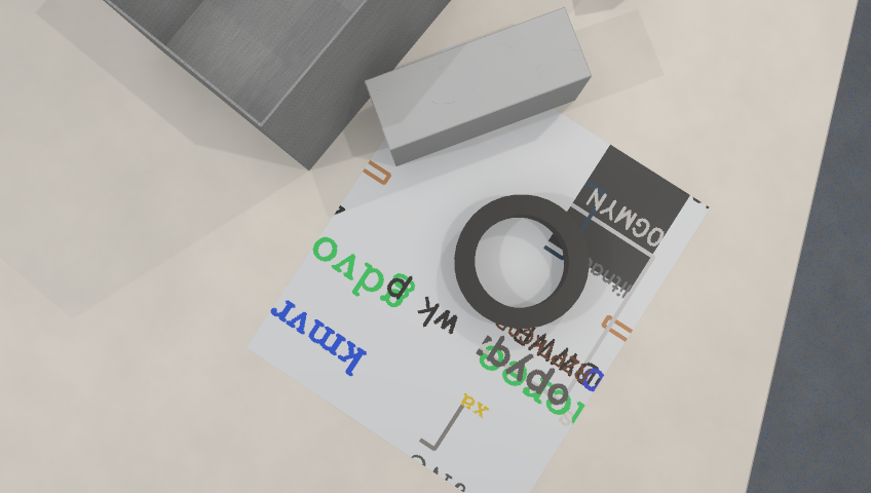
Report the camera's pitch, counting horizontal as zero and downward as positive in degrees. around 86°
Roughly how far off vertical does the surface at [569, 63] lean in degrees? around 90°
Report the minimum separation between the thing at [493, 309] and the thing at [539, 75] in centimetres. around 5.8 centimeters
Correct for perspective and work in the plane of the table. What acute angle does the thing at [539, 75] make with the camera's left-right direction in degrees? around 20°
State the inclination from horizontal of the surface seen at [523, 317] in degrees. around 0°
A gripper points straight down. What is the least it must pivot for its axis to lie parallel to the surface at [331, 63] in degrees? around 0°
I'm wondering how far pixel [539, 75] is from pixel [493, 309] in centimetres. around 18.6 centimeters
